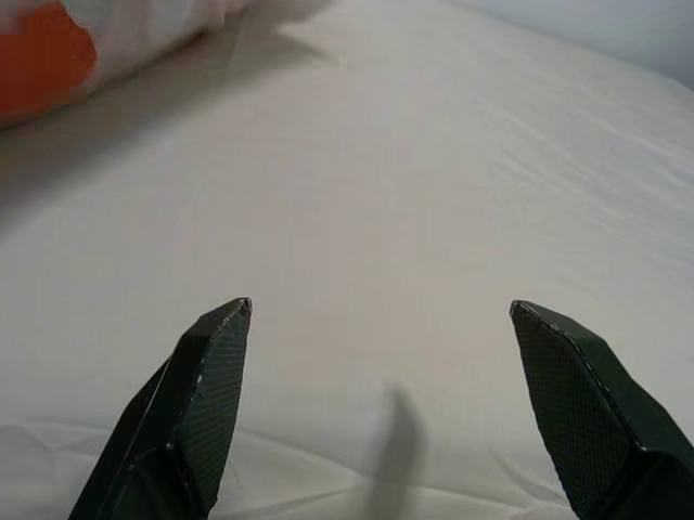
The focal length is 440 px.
Input: Could you estimate how far the spot at (626,74) is from the camera?
Output: Approx. 71.0 cm.
Input: Could you estimate how far the spot at (356,496) is from the camera?
Output: Approx. 14.6 cm.
Input: Could you estimate how far the spot at (62,444) is from the camera?
Output: Approx. 12.9 cm.
